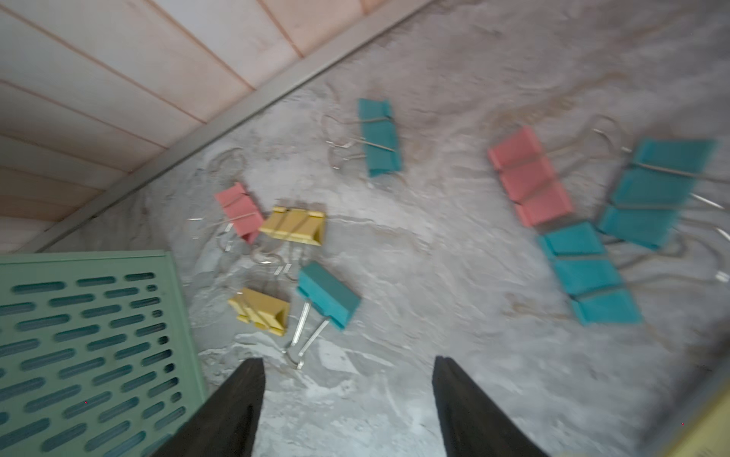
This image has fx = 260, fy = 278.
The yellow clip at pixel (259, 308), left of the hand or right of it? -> left
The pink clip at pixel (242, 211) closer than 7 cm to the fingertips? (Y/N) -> N
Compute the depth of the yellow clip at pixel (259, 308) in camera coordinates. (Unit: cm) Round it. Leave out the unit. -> 21
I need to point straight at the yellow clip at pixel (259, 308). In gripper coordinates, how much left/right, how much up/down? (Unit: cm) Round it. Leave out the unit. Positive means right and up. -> [-8, -6]
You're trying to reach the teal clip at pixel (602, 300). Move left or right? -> right
